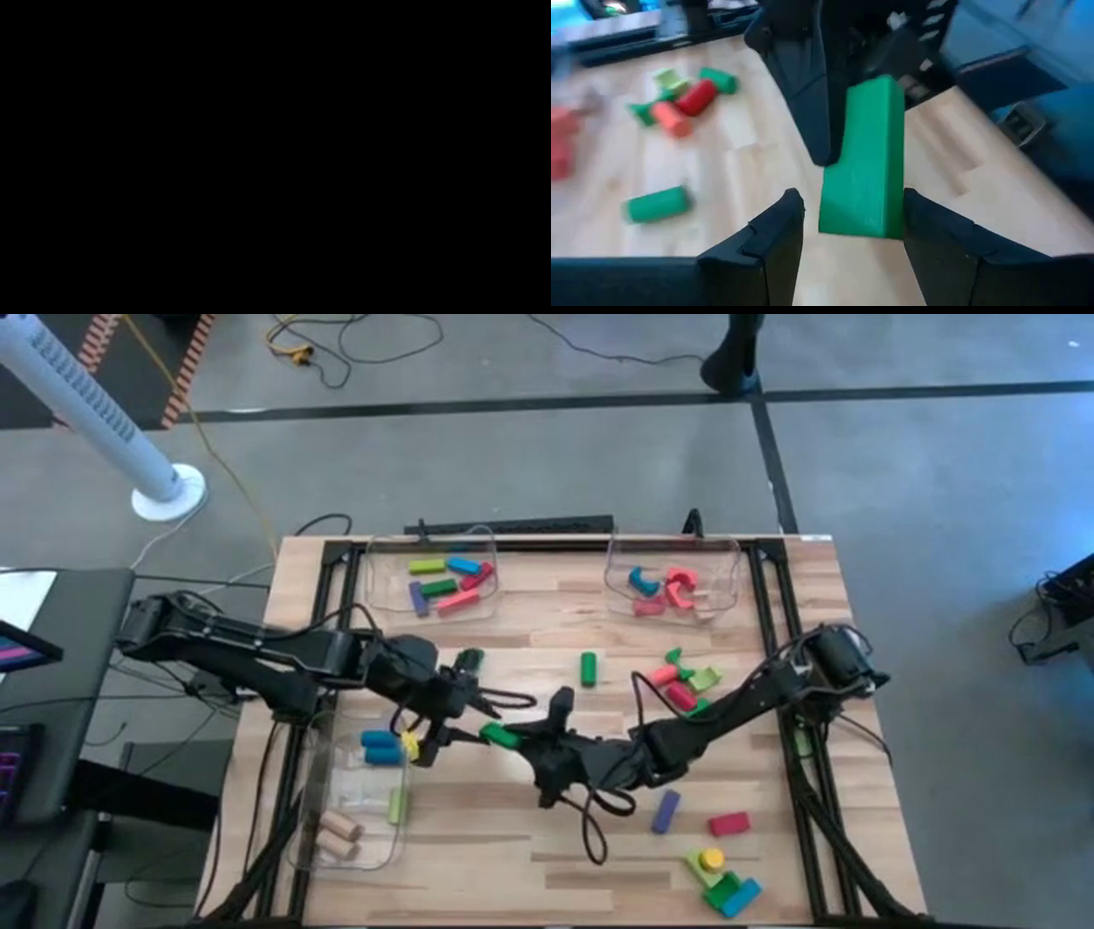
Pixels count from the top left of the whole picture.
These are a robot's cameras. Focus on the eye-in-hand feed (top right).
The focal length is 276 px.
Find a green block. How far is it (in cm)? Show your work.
Location: (865, 157)
Endpoints: (860, 236), (863, 82)
Size in pixels = √((863 − 860)² + (236 − 82)²) = 154 px
Physical size ≈ 6.1 cm
Depth = focal length × physical size / size in pixels = 276 × 6.1 / 154 = 10.9 cm
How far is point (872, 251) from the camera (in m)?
0.29
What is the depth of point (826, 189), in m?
0.11
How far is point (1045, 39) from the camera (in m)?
1.85
